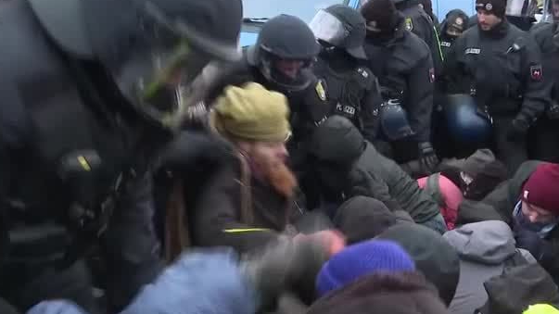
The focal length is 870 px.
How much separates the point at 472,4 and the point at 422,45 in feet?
13.8

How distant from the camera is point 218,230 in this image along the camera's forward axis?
97.0 inches

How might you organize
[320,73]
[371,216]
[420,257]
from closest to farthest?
[420,257], [371,216], [320,73]

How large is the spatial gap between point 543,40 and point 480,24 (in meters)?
0.49

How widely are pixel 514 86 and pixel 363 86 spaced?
1.30 m

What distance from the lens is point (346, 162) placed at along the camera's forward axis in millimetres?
3776

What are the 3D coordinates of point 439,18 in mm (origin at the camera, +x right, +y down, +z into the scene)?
(1544, -1330, 8318)

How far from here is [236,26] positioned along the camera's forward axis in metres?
1.53

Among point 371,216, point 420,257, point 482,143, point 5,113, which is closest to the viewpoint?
point 5,113

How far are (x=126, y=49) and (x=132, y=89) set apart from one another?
8cm

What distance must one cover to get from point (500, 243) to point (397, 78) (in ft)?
7.69

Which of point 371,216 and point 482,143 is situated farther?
point 482,143

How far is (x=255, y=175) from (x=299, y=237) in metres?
0.52

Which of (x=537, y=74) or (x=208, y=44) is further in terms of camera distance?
(x=537, y=74)

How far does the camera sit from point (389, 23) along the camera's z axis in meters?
5.51

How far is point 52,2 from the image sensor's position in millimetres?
1486

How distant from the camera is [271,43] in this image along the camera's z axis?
3.62m

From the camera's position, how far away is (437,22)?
744 cm

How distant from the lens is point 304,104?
3.80 meters

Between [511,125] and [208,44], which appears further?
[511,125]

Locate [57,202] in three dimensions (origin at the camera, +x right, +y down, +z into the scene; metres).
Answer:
(-0.41, 0.08, 1.60)

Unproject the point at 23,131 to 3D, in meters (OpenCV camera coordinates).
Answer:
(-0.43, -0.04, 1.44)

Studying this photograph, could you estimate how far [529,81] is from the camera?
568 centimetres
